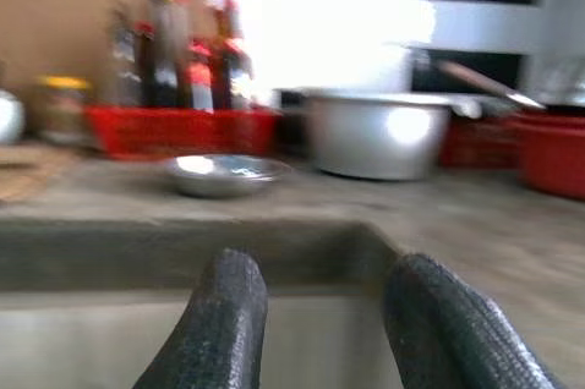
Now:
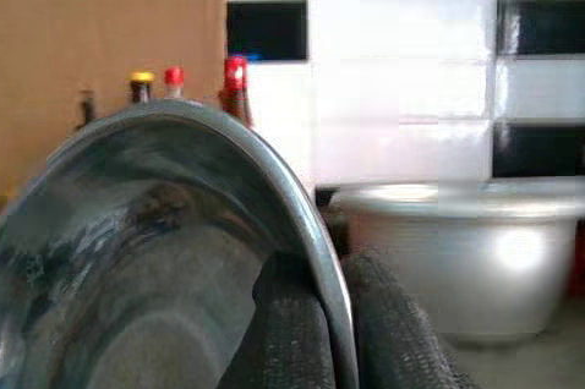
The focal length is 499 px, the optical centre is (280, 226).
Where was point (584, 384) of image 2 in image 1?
[436, 195]
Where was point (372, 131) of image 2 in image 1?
[324, 49]
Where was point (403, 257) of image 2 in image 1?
[345, 129]
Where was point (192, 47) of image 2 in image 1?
out of view
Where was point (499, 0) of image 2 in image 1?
out of view
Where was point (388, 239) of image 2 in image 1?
[337, 117]
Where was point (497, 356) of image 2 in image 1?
[395, 186]
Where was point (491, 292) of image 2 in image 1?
[394, 151]
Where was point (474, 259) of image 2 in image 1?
[386, 130]
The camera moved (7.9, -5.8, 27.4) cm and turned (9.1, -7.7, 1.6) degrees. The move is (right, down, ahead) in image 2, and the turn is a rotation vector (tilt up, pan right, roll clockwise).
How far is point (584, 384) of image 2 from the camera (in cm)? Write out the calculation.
Same point in image 1: (436, 195)
Lens distortion: small
With the camera's turn undone = (436, 195) rotated by (-9.1, 7.7, -1.6) degrees = (514, 269)
Parallax in y = 269 - 384 = -115 px
Pixels from centre = 269 - 226 = 43 px
Depth = (focal length * move down - pixels from centre * move ahead) / parallax = (499 * (-5.8) - 43 * 27.4) / (-115) = (-2894.2 - 1178.2) / (-115) = -4072.4 / (-115) = 35.4 cm
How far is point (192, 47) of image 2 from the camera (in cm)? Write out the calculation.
Same point in image 1: out of view, so can't triangulate
Depth by eye: about 74.9 cm
